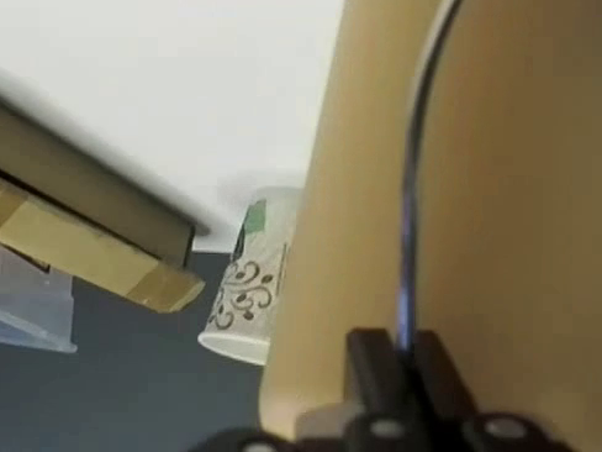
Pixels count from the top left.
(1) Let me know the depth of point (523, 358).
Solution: Its depth is about 7.2 inches.
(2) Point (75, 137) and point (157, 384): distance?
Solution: Approximately 50.3 inches.
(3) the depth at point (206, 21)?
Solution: 17.0 inches from the camera.
